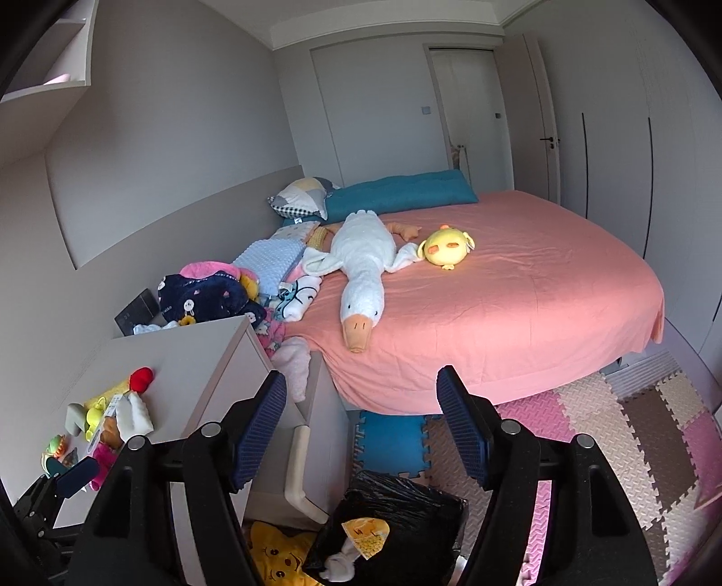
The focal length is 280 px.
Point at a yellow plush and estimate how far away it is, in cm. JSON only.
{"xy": [447, 247], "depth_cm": 101.9}
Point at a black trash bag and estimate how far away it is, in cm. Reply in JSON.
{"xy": [427, 519], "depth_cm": 63.6}
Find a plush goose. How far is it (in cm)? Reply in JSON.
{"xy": [362, 247], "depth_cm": 105.4}
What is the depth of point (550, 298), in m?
0.765
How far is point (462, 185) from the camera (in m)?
1.791
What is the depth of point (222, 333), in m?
0.417
